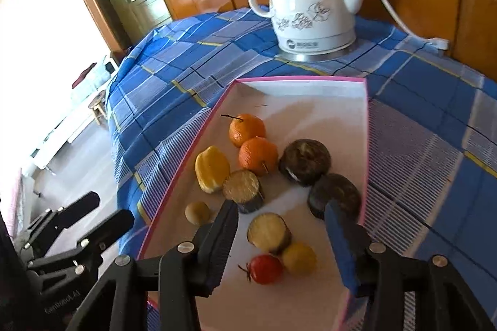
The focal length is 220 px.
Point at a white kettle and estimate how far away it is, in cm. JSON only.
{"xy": [314, 7], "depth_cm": 27.9}
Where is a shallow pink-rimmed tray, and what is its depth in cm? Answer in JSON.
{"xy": [292, 320], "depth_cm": 13.4}
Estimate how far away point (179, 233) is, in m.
0.200
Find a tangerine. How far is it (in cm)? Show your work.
Pixel: (258, 155)
Opposite edges: (241, 147), (277, 164)
Apparent span = √((277 - 241)² + (164 - 147)²) = 40 px
Actual span ≈ 3.8 cm
Distance = focal length · actual span / apparent span = 220 · 3.8 / 40 = 20.9 cm
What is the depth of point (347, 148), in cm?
22.4
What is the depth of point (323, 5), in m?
0.278
